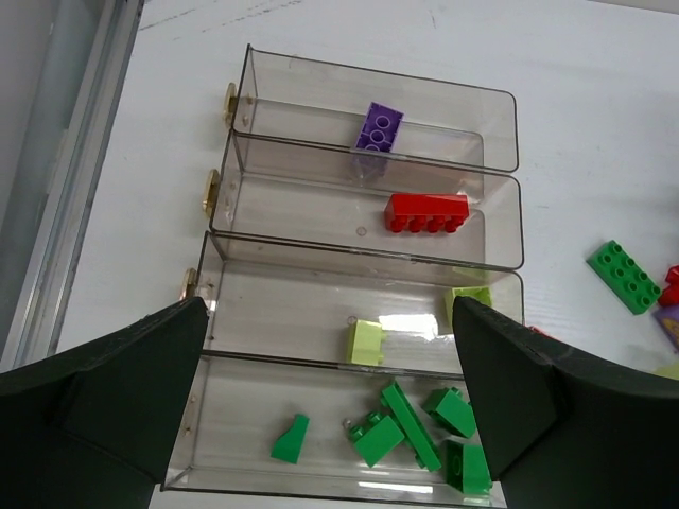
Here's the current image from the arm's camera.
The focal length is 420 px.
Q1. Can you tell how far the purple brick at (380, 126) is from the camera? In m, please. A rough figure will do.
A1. Roughly 0.37 m.

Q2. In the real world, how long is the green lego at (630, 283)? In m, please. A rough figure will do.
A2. 0.06 m end to end.

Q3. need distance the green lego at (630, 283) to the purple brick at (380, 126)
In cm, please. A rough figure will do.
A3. I'd say 26 cm.

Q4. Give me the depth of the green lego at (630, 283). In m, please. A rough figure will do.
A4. 0.36 m from the camera.

